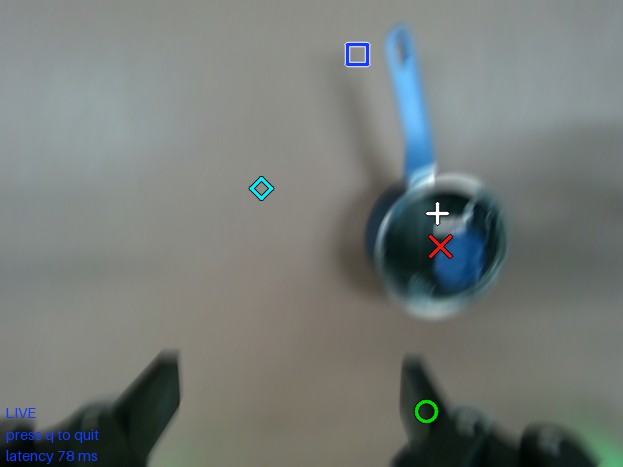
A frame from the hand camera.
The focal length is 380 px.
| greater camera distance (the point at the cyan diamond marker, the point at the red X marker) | the point at the cyan diamond marker |
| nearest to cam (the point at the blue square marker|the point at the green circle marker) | the point at the green circle marker |
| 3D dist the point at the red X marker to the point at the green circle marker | 33.0 centimeters |
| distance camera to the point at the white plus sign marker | 46.2 centimeters |
